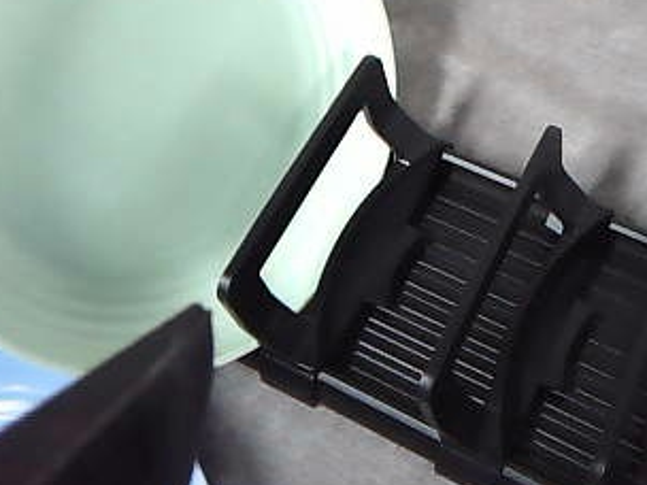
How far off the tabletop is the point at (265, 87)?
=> 48 mm
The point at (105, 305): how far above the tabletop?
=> 63 mm
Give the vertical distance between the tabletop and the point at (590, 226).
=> 28 mm
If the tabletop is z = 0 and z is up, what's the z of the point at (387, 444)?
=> 0 mm
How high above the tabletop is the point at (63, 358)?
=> 76 mm
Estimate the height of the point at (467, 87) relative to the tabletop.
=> 0 mm
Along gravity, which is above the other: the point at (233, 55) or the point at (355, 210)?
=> The point at (233, 55)
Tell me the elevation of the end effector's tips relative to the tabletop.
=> 251 mm
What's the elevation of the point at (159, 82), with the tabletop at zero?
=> 76 mm
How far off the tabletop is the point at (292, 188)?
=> 77 mm
